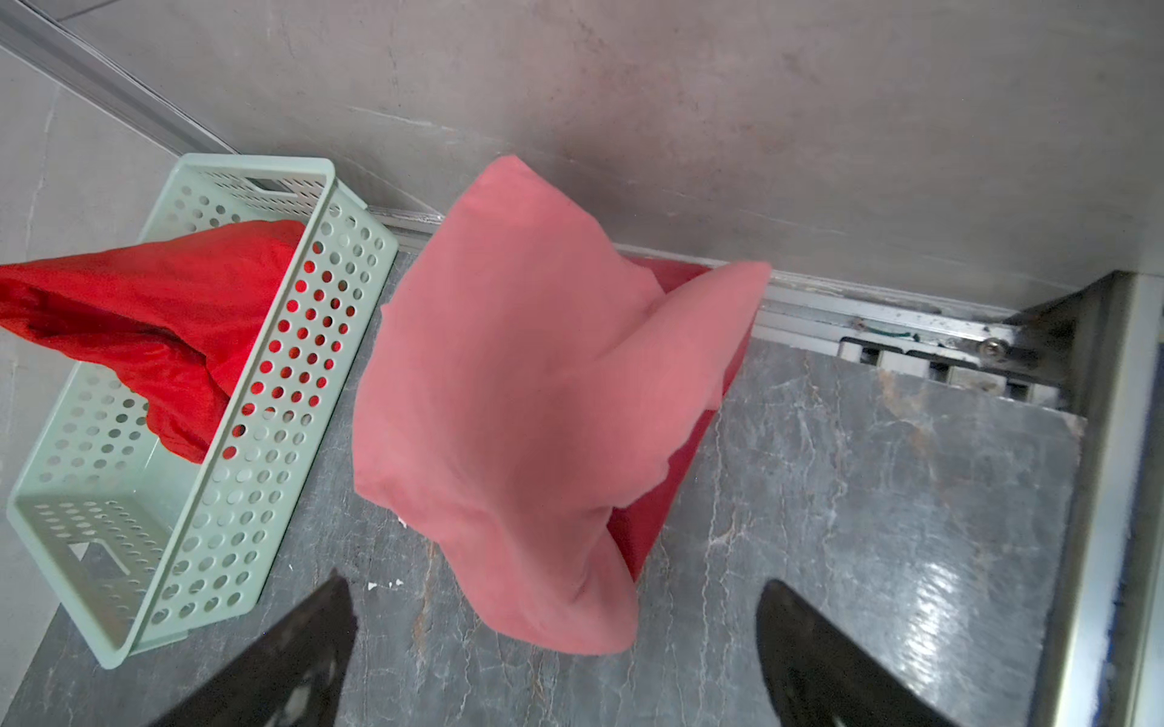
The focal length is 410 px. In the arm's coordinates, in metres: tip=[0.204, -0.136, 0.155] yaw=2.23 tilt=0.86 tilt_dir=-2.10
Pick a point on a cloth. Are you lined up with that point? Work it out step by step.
Cloth: pixel (155, 311)
Where the gripper would land if it went straight down: (654, 543)
Error right in the image: about -0.336 m
Error up in the image: about 0.145 m
Image right, in the arm's axes = (cos(yaw), sin(yaw)) = (cos(2.23), sin(2.23)) = (-0.612, 0.790)
Image up, in the arm's axes = (-sin(yaw), cos(yaw)) = (-0.790, -0.612)
Move = error right * image right + error up * image up = -0.336 * (-0.612, 0.790) + 0.145 * (-0.790, -0.612) = (0.091, -0.354) m
Goal = tip + move = (0.204, -0.136) + (0.091, -0.354) = (0.295, -0.490) m
Distance to move = sqrt(0.091^2 + (-0.354)^2) = 0.366 m
Lined up (within 0.02 m)? 0.366 >= 0.02, so no
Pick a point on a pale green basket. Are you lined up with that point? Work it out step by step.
Pale green basket: pixel (179, 526)
Where the gripper would land if it went straight down: (654, 543)
Error right in the image: about -0.287 m
Error up in the image: about 0.006 m
Image right, in the arm's axes = (cos(yaw), sin(yaw)) = (cos(2.23), sin(2.23)) = (-0.612, 0.790)
Image up, in the arm's axes = (-sin(yaw), cos(yaw)) = (-0.790, -0.612)
Move = error right * image right + error up * image up = -0.287 * (-0.612, 0.790) + 0.006 * (-0.790, -0.612) = (0.171, -0.230) m
Goal = tip + move = (0.204, -0.136) + (0.171, -0.230) = (0.375, -0.366) m
Distance to move = sqrt(0.171^2 + (-0.230)^2) = 0.287 m
Lined up (within 0.02 m)? 0.287 >= 0.02, so no
